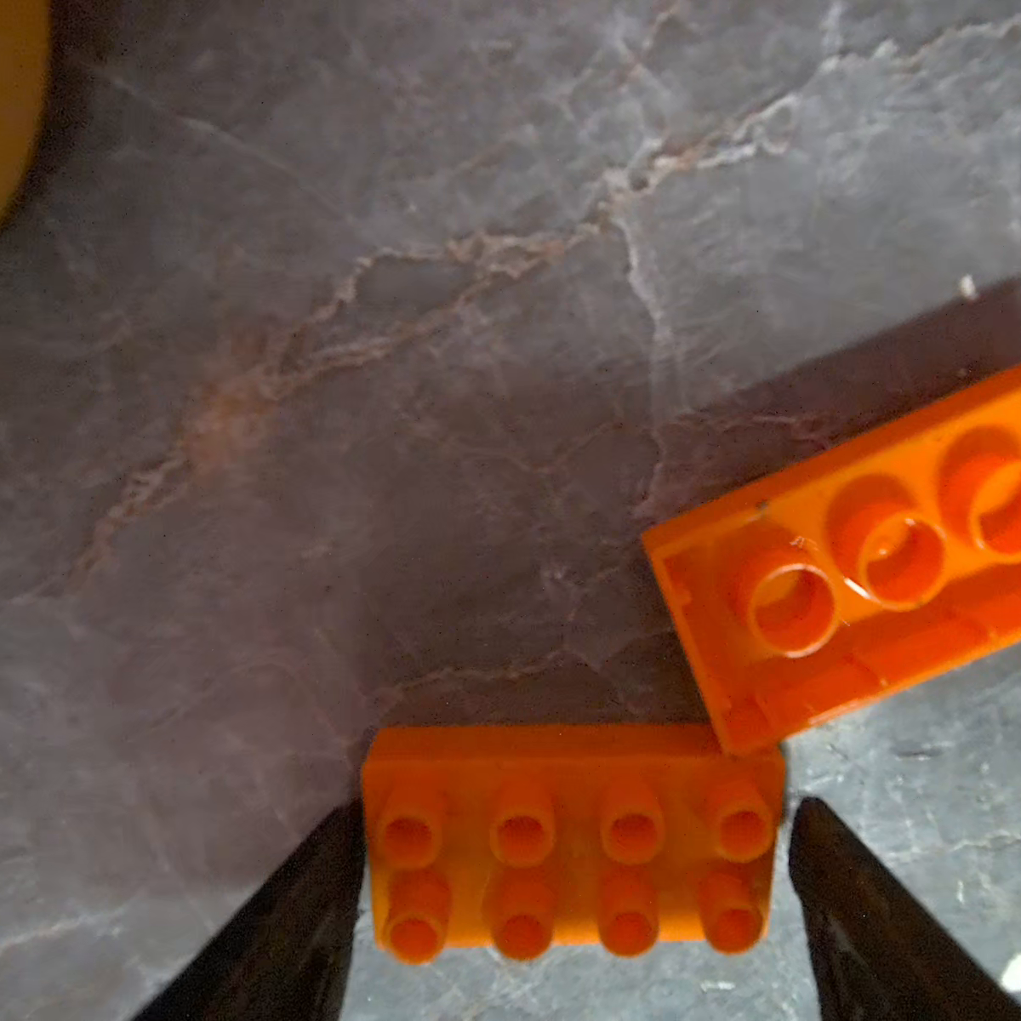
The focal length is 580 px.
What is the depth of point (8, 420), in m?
0.08
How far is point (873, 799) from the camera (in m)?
0.10
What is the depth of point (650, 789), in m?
0.09
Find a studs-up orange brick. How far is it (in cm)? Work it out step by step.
Position in the image: (542, 835)
Edges: (368, 846), (773, 842)
Apparent size = √((773 - 368)² + (846 - 842)²) = 405 px
Actual size ≈ 6.0 cm
Distance from the camera = focal length · actual size / apparent size = 580 · 6.0 / 405 = 8.6 cm
